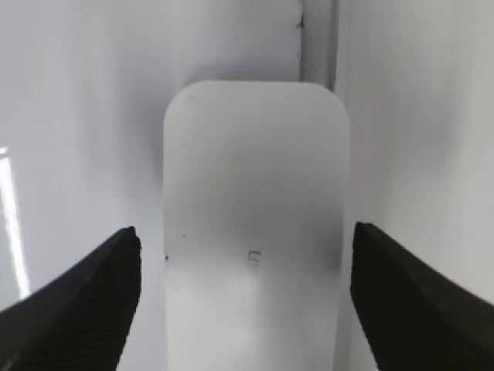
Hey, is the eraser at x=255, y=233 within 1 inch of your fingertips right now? yes
